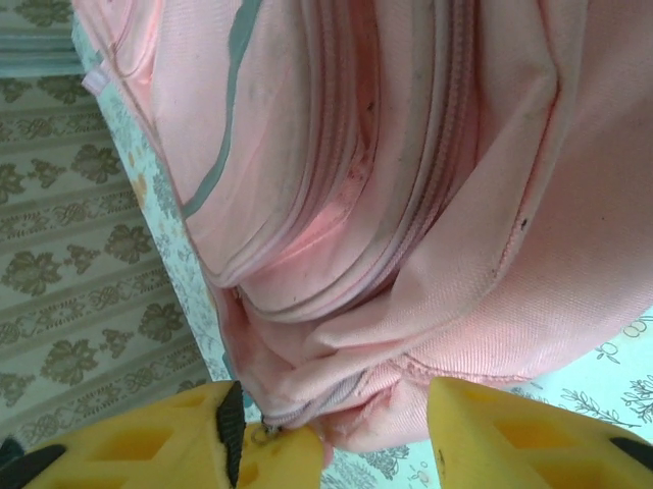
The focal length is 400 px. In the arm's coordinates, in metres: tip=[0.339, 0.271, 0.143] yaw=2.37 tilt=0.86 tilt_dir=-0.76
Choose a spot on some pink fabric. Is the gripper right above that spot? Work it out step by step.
Pink fabric: at (506, 241)
Spot straight below the gripper: (456, 312)
Offset right in the picture ≈ 0.007 m
Offset up in the picture ≈ 0.023 m
Picture right, in the arm's axes = (cos(yaw), sin(yaw)) = (cos(2.37), sin(2.37)) = (-0.717, 0.697)
Picture up, in the arm's axes = (-sin(yaw), cos(yaw)) = (-0.697, -0.717)
Move = offset right × picture right + offset up × picture up = 0.007 × (-0.717, 0.697) + 0.023 × (-0.697, -0.717) = (-0.021, -0.012) m
Goal = tip + move = (0.339, 0.271) + (-0.021, -0.012) = (0.318, 0.259) m
Distance to move = √((-0.021)² + (-0.012)²) = 0.024 m
Lined up (within 0.02 m)? 0.024 ≥ 0.02, so no
